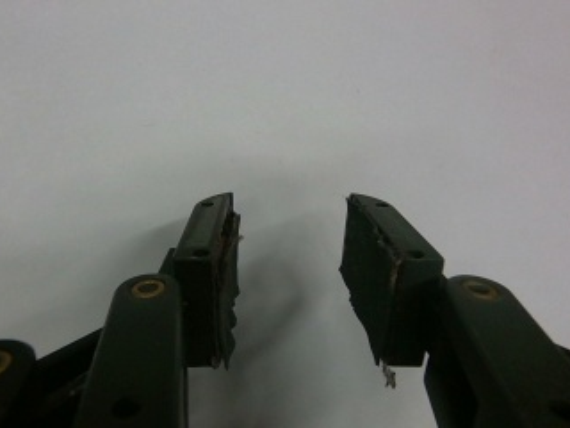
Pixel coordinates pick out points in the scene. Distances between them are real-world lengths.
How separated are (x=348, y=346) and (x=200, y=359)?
5.5cm

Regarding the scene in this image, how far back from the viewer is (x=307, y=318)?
4.65 inches

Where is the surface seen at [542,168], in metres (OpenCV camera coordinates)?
(0.103, -0.018, 0.163)

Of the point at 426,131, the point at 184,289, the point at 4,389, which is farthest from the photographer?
the point at 426,131

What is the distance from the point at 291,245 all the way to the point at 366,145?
0.174 ft

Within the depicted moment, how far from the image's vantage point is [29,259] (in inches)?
4.35

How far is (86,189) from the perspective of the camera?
0.124m

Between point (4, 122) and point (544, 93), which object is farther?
point (544, 93)

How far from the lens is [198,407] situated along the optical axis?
102mm

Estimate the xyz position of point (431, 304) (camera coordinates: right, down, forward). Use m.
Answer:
(0.027, 0.017, 0.075)

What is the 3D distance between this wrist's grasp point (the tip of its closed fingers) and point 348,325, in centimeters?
3.3

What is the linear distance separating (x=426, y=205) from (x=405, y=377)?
0.198 feet

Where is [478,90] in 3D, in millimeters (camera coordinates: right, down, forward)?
(85, -55, 178)

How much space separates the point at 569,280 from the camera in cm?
14.0

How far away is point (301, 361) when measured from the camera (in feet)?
0.368

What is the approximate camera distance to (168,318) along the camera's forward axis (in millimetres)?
60

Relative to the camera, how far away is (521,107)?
0.581 feet

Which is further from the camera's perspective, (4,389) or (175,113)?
(175,113)

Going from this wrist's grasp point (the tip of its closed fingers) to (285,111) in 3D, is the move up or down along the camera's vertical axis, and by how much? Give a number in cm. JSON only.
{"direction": "up", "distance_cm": 4.8}

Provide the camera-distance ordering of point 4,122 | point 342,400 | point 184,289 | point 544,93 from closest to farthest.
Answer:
point 184,289 → point 342,400 → point 4,122 → point 544,93

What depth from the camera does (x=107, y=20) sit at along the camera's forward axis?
0.160m

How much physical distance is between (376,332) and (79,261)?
0.289 feet

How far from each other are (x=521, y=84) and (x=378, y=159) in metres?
0.088

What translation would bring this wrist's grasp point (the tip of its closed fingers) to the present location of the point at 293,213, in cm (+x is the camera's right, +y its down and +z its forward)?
(0.2, -0.8, 2.0)

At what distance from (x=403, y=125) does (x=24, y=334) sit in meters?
0.151

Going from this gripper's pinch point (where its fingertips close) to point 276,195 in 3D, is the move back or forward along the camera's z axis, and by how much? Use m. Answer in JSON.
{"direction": "forward", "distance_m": 0.022}
